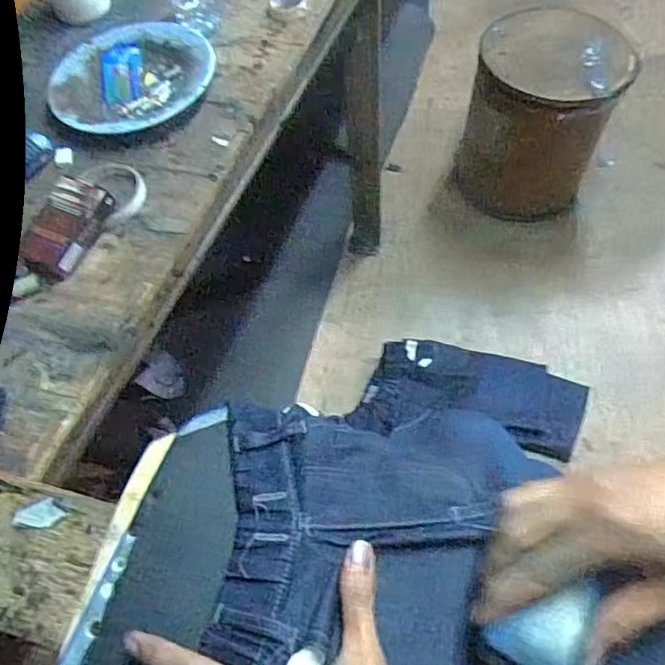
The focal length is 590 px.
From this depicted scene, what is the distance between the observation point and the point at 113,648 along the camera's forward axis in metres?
0.36

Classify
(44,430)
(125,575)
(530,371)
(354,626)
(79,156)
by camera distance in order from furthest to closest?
(530,371)
(79,156)
(44,430)
(125,575)
(354,626)

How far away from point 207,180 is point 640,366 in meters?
1.18

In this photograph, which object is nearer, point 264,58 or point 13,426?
point 13,426

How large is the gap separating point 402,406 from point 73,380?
91.6 centimetres

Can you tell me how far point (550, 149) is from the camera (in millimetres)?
1628

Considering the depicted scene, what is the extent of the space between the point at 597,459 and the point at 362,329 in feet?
2.02

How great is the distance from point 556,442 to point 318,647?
1092mm

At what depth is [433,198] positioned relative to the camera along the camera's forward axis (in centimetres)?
168.3

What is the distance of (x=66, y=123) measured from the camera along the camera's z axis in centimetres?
67.2

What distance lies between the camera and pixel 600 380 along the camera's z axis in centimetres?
139.5

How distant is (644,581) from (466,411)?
103.9cm

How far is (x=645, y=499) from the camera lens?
310mm

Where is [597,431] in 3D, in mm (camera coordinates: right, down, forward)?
(592, 221, 1320)

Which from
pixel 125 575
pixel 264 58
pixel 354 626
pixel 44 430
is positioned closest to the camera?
pixel 354 626

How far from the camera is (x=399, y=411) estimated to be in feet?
4.36

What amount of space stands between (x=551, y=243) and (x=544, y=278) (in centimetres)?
11.4

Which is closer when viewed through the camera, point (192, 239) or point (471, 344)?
point (192, 239)

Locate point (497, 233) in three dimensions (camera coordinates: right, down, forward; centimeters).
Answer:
(47.4, -28.5, 169.9)

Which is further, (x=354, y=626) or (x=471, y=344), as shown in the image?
(x=471, y=344)

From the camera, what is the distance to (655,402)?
1348mm

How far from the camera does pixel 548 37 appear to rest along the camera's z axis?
1.42 meters

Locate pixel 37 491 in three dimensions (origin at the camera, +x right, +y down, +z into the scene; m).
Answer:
(-0.217, 0.117, 0.434)
